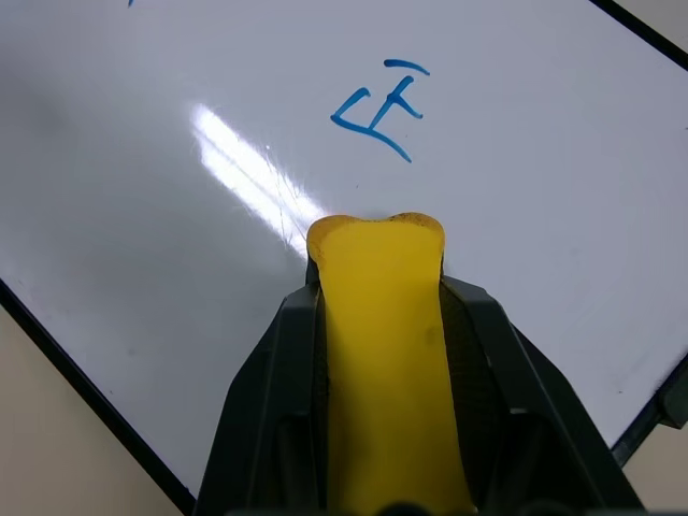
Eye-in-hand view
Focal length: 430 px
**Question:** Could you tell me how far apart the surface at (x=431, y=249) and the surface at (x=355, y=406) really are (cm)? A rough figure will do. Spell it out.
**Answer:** four centimetres

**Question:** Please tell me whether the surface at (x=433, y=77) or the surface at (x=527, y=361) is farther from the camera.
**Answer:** the surface at (x=433, y=77)

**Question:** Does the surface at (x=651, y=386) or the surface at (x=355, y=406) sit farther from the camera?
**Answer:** the surface at (x=651, y=386)

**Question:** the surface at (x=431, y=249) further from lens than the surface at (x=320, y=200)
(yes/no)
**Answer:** no

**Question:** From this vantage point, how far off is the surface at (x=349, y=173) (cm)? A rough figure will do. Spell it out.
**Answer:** fourteen centimetres

